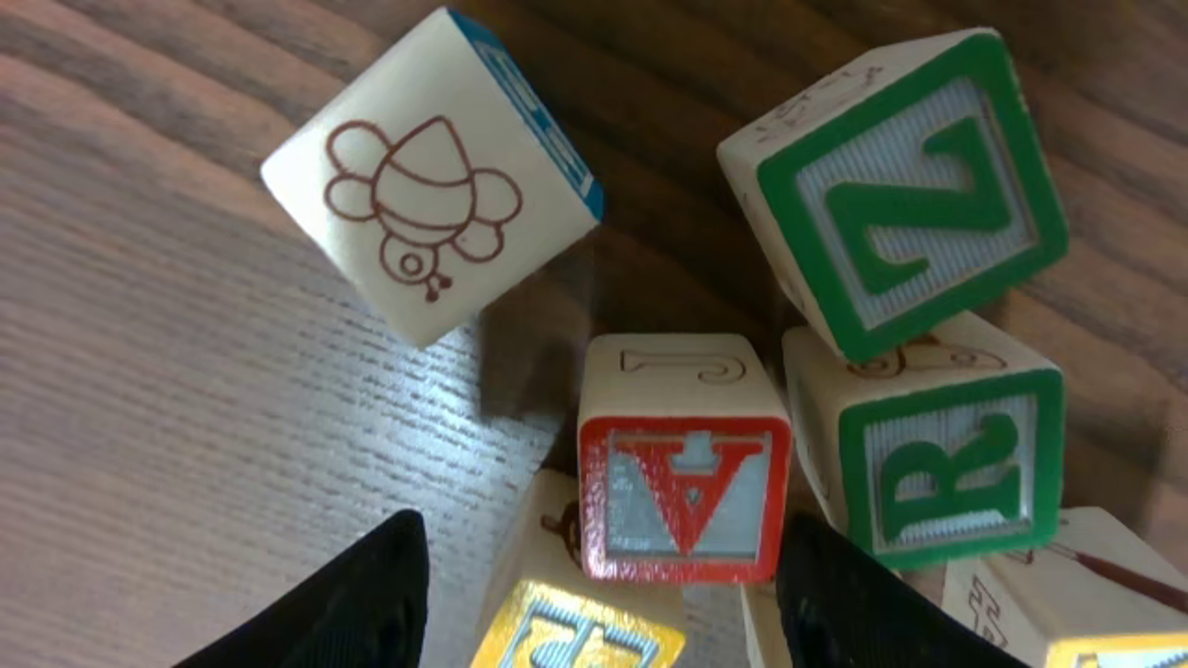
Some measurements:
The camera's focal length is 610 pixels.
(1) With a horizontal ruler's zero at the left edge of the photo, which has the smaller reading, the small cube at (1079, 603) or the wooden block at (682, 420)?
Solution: the wooden block
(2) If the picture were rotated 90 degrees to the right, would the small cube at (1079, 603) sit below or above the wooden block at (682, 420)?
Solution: below
